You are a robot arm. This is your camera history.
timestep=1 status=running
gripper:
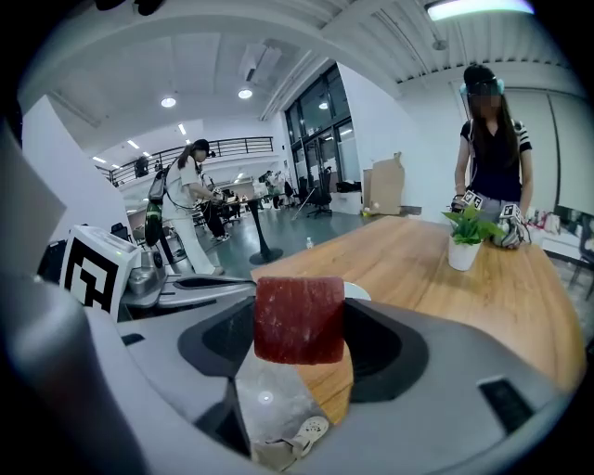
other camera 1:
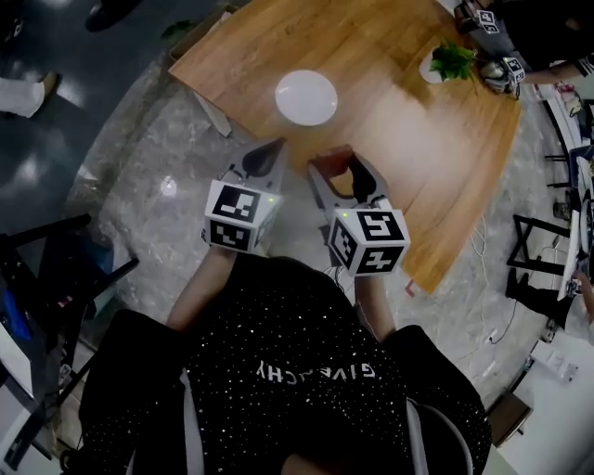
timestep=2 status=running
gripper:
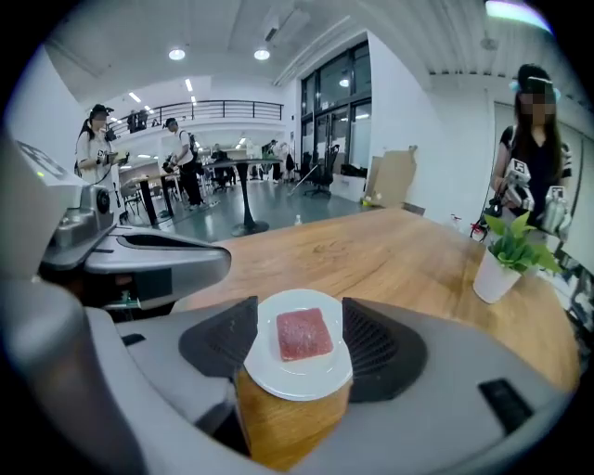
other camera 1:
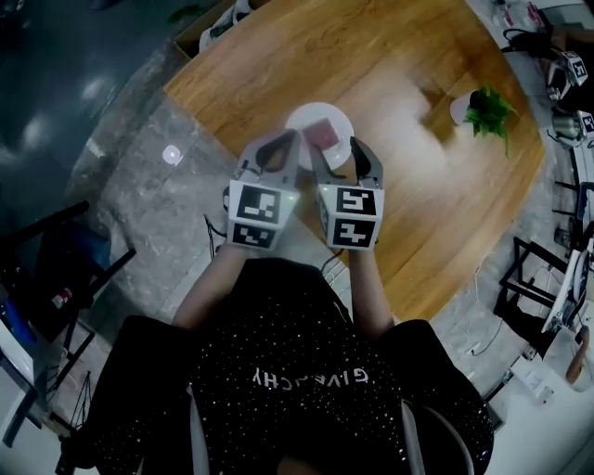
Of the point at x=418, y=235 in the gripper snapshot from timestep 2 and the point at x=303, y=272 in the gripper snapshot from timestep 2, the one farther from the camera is the point at x=418, y=235 in the gripper snapshot from timestep 2.
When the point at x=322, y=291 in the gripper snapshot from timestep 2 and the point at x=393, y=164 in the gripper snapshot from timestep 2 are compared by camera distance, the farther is the point at x=393, y=164 in the gripper snapshot from timestep 2.
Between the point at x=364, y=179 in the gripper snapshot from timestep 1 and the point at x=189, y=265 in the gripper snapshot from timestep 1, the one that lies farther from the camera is the point at x=364, y=179 in the gripper snapshot from timestep 1.
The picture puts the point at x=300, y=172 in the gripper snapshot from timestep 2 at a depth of 4.94 m.
